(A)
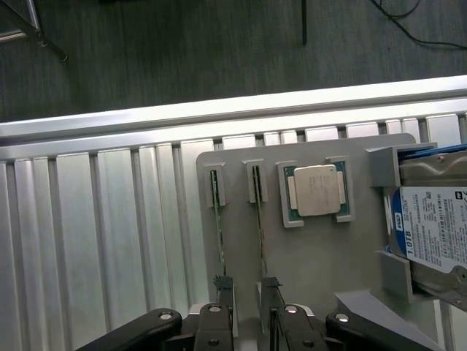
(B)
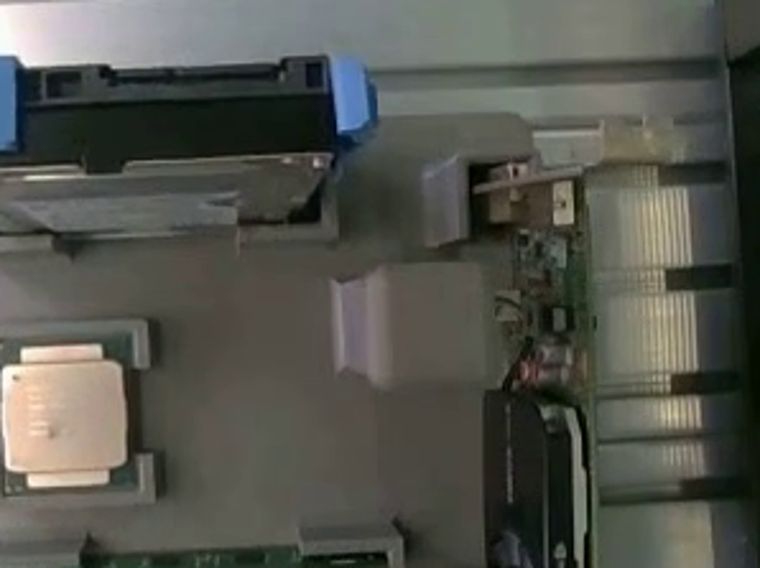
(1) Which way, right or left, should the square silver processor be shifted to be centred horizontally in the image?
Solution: right
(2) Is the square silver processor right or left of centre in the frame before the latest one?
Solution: right
